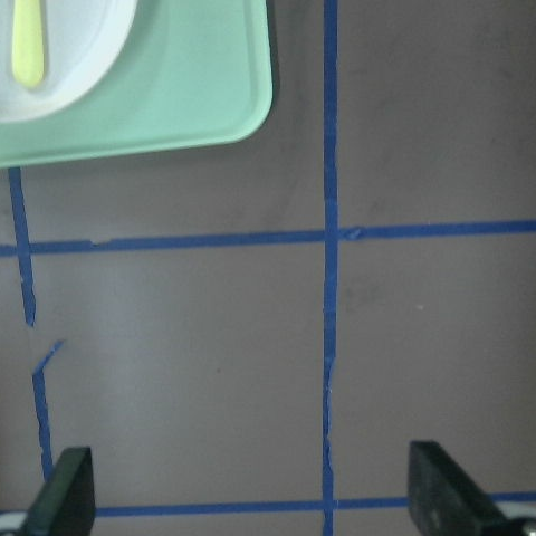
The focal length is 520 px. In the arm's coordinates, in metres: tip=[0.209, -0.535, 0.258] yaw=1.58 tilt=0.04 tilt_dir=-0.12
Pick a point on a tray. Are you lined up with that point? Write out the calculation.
Tray: pixel (188, 84)
Spot straight below the gripper: (227, 296)
Offset right in the picture ≈ -0.026 m
Offset up in the picture ≈ 0.162 m
Picture right, in the arm's axes = (cos(yaw), sin(yaw)) = (cos(1.58), sin(1.58)) = (-0.009, 1.000)
Picture up, in the arm's axes = (-sin(yaw), cos(yaw)) = (-1.000, -0.009)
Move = offset right * picture right + offset up * picture up = -0.026 * (-0.009, 1.000) + 0.162 * (-1.000, -0.009) = (-0.162, -0.027) m
New position = tip + move = (0.209, -0.535) + (-0.162, -0.027) = (0.047, -0.562) m
Length of the move = sqrt((-0.162)^2 + (-0.027)^2) = 0.164 m
Lined up (within 0.02 m)? 0.164 >= 0.02, so no
